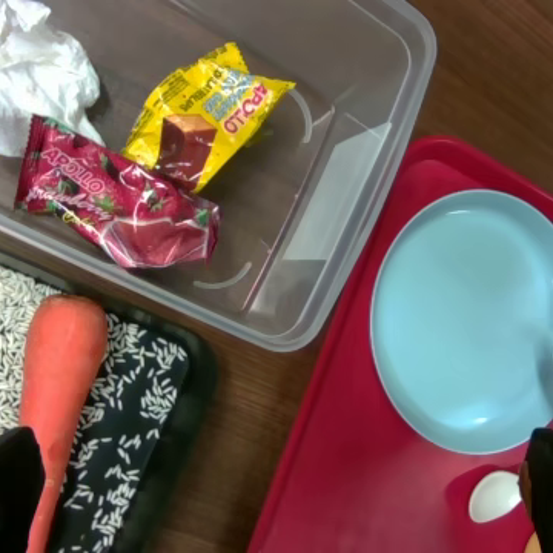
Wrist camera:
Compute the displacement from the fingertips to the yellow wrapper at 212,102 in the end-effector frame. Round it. left 0.04 meters, then up 0.04 meters, then forward 0.22 meters
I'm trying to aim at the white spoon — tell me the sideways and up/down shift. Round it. right 0.15 meters, then down 0.23 meters
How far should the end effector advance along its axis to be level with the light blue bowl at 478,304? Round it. 0.25 meters
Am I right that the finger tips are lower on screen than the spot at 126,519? no
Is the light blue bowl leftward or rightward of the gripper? right
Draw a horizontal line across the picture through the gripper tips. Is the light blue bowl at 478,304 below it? no
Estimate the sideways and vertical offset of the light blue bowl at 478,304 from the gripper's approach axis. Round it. right 0.14 meters, then down 0.11 meters
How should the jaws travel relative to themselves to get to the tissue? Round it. left 0.13 meters, then up 0.06 meters, then forward 0.20 meters
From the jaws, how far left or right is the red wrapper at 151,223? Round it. left 0.07 meters
